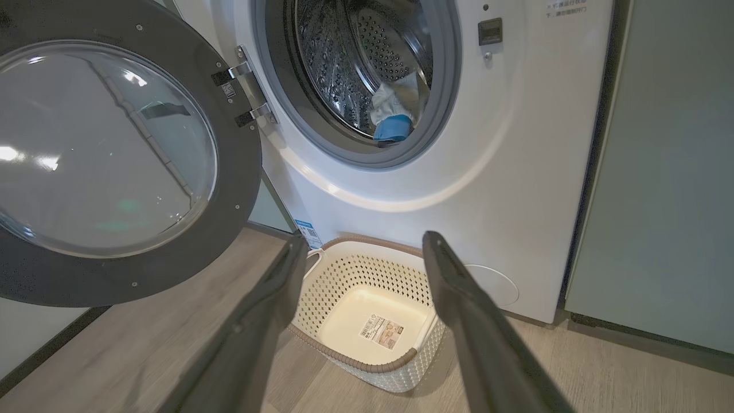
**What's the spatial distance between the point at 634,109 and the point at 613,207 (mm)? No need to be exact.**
107 millimeters

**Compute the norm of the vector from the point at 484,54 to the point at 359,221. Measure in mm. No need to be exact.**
371 millimeters

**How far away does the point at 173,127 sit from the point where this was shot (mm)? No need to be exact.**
415 millimeters

